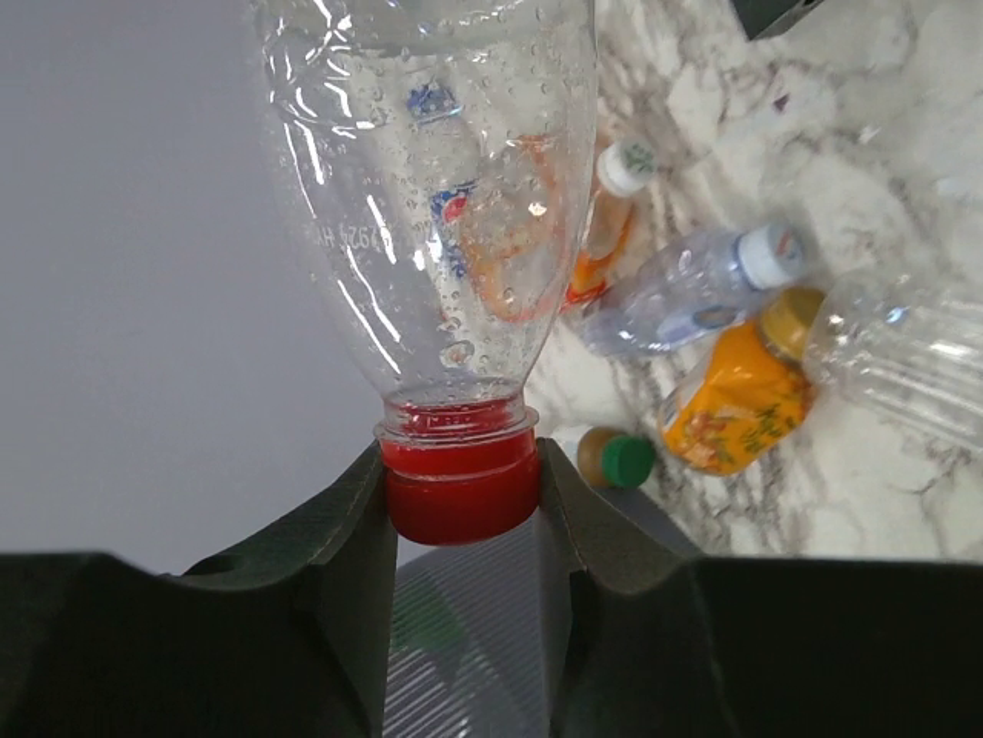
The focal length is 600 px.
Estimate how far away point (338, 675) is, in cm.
8.3
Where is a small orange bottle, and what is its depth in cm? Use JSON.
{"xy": [625, 165], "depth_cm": 33.7}
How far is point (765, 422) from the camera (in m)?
0.332
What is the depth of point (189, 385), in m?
0.642
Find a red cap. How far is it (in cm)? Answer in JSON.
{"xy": [455, 491], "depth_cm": 11.1}
